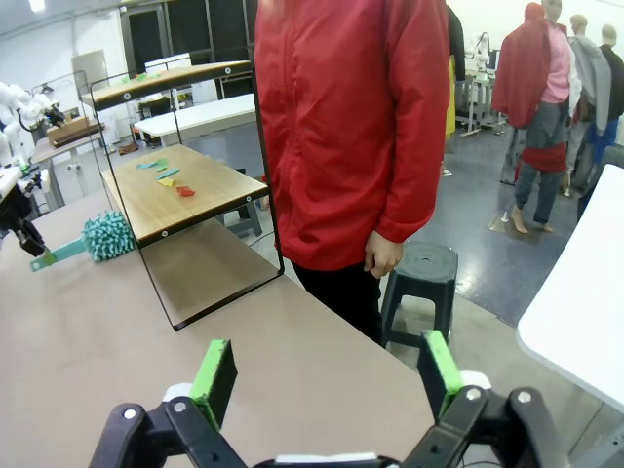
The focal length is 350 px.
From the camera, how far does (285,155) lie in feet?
2.171

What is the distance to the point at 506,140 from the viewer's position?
3884mm

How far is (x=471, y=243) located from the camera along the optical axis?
6.813 ft

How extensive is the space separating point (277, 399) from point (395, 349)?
3.704ft

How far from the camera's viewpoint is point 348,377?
1.339 ft

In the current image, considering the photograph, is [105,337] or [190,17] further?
[190,17]

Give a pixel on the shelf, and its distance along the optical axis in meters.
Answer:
[185,190], 0.521 meters

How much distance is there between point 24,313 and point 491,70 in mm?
5056

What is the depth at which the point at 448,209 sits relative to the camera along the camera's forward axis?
8.147 feet

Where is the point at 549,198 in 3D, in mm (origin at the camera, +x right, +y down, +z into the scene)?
(1579, -298, 1956)

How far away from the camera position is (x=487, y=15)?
3.467 m

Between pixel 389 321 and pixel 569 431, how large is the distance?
89.6 cm

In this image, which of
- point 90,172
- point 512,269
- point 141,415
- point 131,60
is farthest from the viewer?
point 131,60

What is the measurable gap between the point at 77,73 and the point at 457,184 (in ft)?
17.955

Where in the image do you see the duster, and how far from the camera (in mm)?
(105, 236), 649 mm

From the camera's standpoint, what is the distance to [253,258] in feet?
2.123

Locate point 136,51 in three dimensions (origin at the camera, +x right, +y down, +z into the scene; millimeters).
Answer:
(-2984, -3262, 4810)

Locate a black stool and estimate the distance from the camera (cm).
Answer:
[419, 268], 129.2 cm

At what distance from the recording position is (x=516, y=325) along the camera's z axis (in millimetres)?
1466

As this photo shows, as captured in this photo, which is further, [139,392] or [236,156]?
[236,156]
